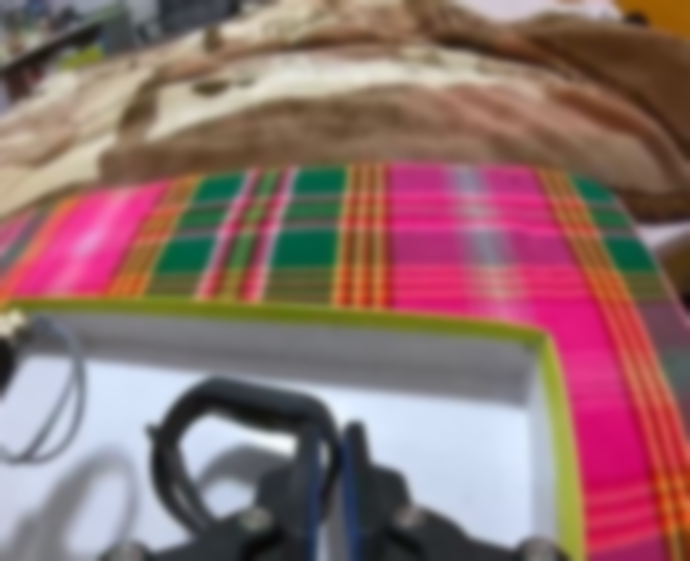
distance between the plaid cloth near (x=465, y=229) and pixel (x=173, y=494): 211 millimetres
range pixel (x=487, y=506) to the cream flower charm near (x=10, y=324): 190 millimetres
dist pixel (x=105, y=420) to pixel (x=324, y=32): 946 millimetres
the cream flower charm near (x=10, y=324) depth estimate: 117 millimetres
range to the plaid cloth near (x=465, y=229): 247 millimetres
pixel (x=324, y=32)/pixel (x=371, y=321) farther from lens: Pixel (x=324, y=32)
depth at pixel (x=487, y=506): 129 millimetres
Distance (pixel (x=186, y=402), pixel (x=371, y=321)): 75 millimetres
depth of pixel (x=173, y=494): 118 millimetres
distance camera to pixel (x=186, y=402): 131 millimetres
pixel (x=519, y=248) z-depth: 231 millimetres
